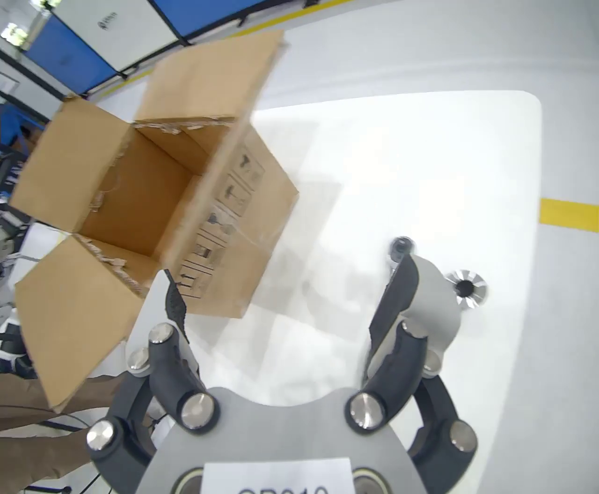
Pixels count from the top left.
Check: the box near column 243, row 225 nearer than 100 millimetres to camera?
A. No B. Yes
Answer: A. No
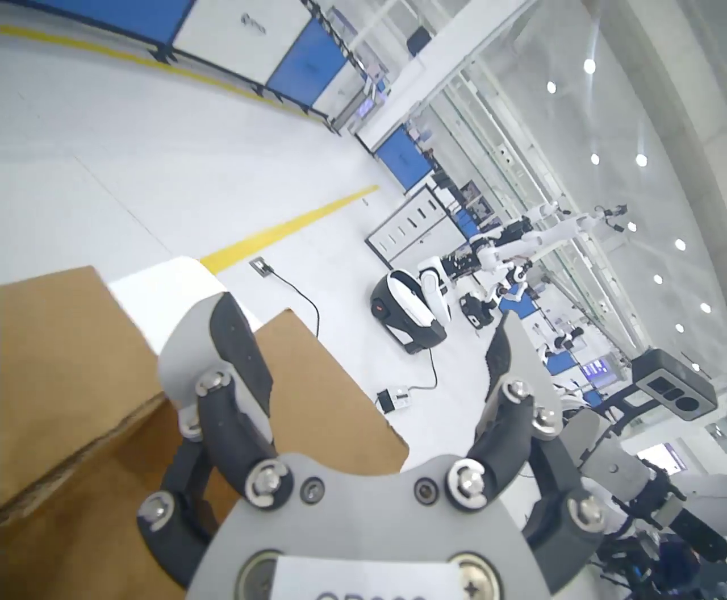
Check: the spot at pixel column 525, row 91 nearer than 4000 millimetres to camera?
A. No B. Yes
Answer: A. No
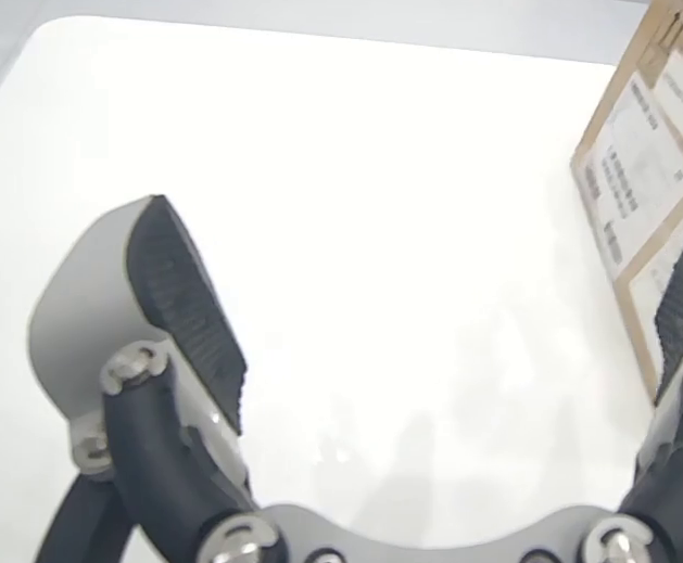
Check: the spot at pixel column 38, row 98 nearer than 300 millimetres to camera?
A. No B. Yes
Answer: A. No
